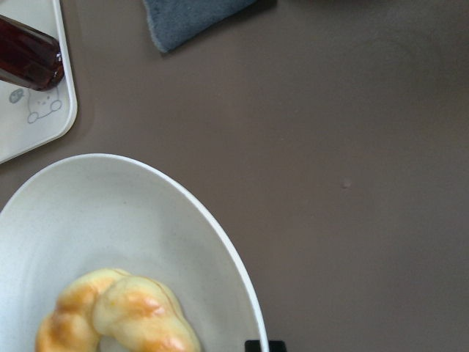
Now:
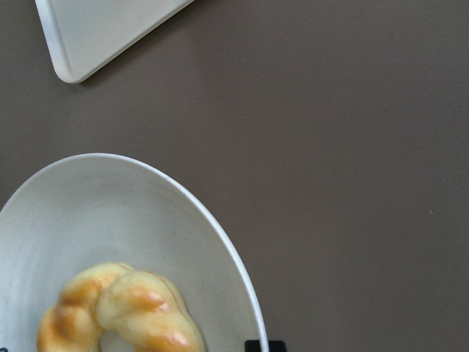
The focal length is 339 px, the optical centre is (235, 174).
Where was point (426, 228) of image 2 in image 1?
out of view
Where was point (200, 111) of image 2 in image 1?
hidden
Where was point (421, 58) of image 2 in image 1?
hidden
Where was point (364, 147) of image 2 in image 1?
hidden
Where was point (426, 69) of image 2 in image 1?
hidden
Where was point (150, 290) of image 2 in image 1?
moved
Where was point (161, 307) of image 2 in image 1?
moved
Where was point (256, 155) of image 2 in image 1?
hidden
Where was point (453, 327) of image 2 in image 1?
out of view
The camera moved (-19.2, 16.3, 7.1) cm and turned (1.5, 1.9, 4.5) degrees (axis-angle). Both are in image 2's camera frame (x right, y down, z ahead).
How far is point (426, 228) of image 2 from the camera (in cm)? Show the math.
In image 1: out of view, so can't triangulate
Depth by eye ~ 25.5 cm
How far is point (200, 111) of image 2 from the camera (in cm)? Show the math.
In image 1: hidden, so can't triangulate
Depth by eye ~ 33.4 cm
